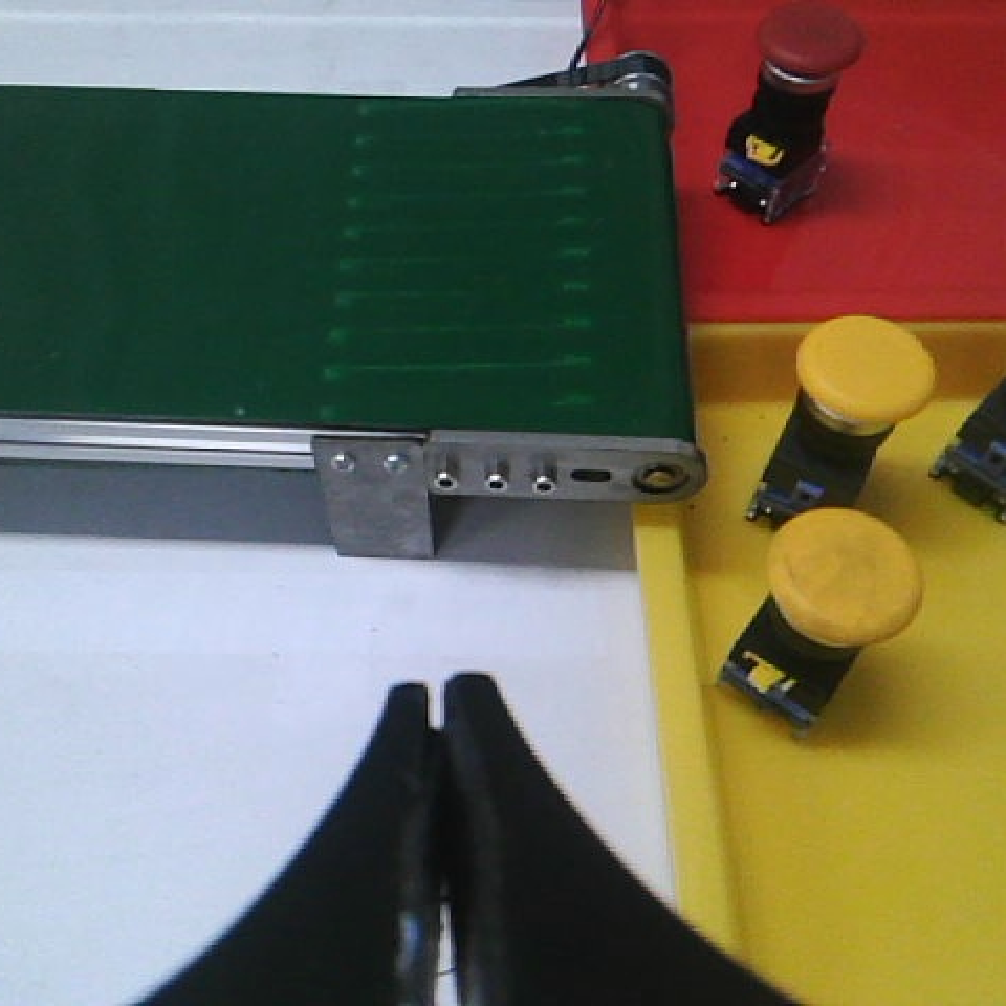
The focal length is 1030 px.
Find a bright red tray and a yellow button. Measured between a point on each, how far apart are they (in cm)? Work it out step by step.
Bright red tray: pixel (965, 200), depth ≈ 43.2 cm
Yellow button: pixel (847, 585), depth ≈ 26.0 cm
Difference across the image ≈ 18.4 cm
Depth difference = 43.2 - 26.0 = 17.2 cm
Distance = √(difference across the image² + depth difference²) = √(18.4² + 17.2²) = 25.2 cm
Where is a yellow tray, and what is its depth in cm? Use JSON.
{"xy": [912, 854], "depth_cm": 29.5}
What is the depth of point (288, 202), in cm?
34.8
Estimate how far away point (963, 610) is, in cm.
33.5
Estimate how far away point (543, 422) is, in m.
0.30
